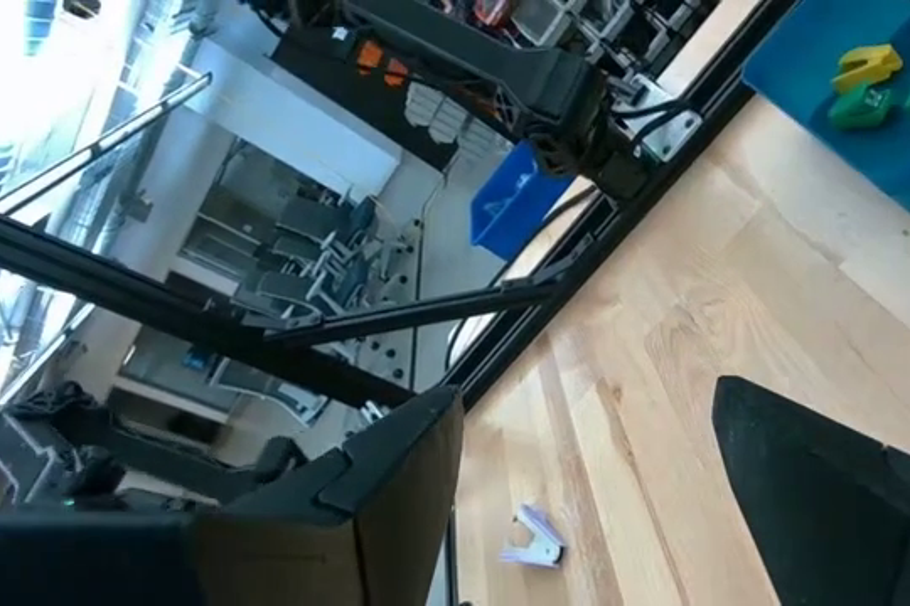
What lateral and vertical jog brings the TCP onto the line toward the small yellow stapler?
(A) right 213 mm, up 81 mm
(B) left 213 mm, up 81 mm
(C) right 213 mm, down 81 mm
(D) left 213 mm, down 81 mm
Answer: (A)
Ignoring left-right and up-down, how far ahead of the fingers along the gripper's axis is the small yellow stapler?
(A) 296 mm
(B) 569 mm
Answer: (A)
